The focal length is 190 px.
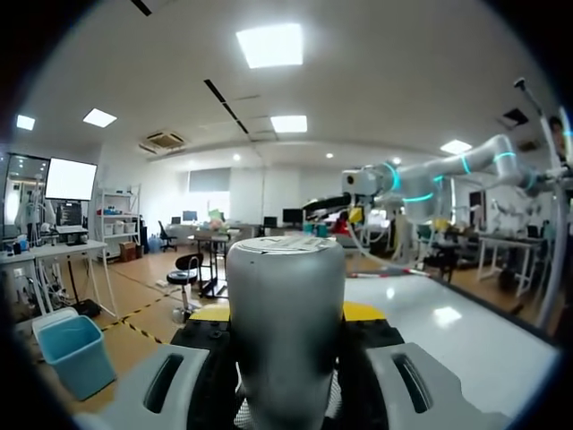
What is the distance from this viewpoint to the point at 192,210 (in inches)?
190.58

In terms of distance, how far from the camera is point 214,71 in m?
1.542

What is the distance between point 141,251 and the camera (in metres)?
3.270

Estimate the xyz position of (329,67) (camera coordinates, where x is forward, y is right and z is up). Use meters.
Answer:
(1.585, 0.438, 1.738)

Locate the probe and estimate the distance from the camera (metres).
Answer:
[285, 331], 0.064 metres

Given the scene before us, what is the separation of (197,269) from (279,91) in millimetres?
2374

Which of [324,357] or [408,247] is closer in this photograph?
[324,357]

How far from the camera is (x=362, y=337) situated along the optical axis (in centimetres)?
6.4

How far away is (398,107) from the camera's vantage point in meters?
2.121

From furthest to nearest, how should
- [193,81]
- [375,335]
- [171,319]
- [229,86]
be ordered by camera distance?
[229,86]
[193,81]
[171,319]
[375,335]

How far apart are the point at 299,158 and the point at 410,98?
3117 millimetres

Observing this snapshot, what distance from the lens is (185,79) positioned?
1546mm

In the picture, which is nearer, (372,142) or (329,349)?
(329,349)

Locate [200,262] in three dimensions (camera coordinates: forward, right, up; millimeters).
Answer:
(1575, -835, -380)

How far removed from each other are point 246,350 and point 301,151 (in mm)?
4480

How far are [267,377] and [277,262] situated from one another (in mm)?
58

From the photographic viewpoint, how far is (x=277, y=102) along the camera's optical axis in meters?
2.402

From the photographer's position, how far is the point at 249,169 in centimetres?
480.5
